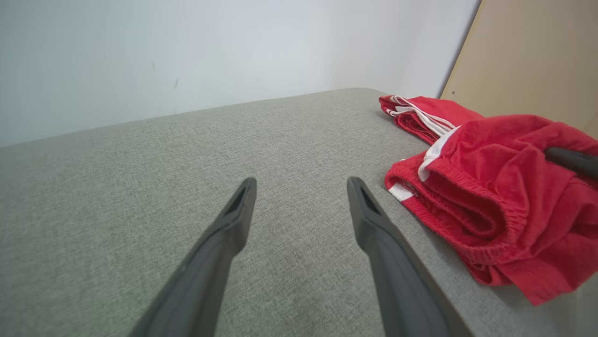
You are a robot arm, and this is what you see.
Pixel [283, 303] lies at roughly 12.8 cm from the camera.
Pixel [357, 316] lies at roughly 13.0 cm from the camera.
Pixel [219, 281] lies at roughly 6.9 cm from the camera.
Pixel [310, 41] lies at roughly 53.6 cm from the camera.
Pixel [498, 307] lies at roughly 15.0 cm from the camera.
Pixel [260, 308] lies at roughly 12.4 cm from the camera.
